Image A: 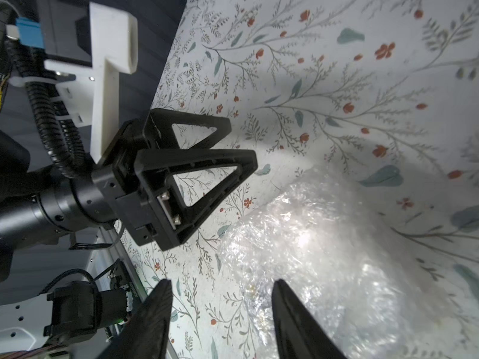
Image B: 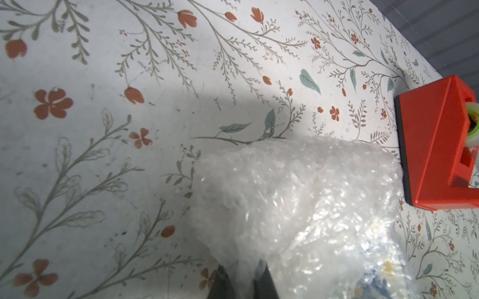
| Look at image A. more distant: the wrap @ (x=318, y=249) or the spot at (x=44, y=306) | the spot at (x=44, y=306) |
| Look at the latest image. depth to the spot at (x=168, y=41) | 14.1 cm |
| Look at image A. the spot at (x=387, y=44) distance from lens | 21.9 cm |
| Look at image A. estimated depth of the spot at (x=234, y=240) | 23.6 cm |
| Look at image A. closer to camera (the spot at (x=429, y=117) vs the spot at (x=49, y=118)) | the spot at (x=49, y=118) |
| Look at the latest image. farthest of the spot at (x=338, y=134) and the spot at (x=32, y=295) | the spot at (x=338, y=134) |
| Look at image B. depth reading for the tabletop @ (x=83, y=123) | 10.9 cm |
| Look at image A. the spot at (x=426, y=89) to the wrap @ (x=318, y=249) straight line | 16.6 cm |
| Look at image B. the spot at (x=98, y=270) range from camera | 10.1 cm |
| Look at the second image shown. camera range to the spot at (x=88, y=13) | 12.1 cm |
